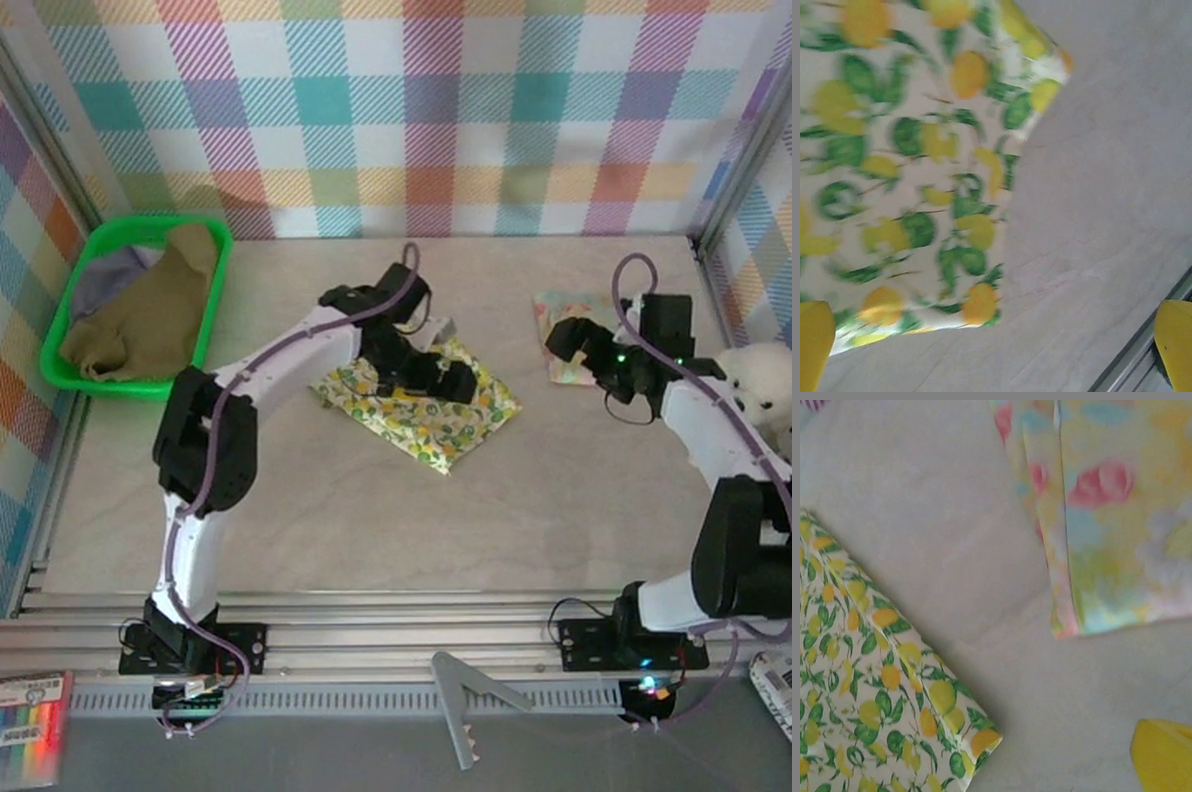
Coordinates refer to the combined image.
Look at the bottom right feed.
Along where the gripper points, the separation between its tips and the folded lemon-print skirt seen at (x=854, y=696) is 17.6 cm.
The side offset from the fingertips to the pastel floral skirt seen at (x=1133, y=513) works out to 8.9 cm to the right.
The gripper's remaining advance to be level with the pastel floral skirt seen at (x=1133, y=513) is 11.0 cm.
Measured in the wrist cam image, the pastel floral skirt seen at (x=1133, y=513)'s vertical distance from the end effector's aim line is 4.0 cm up.
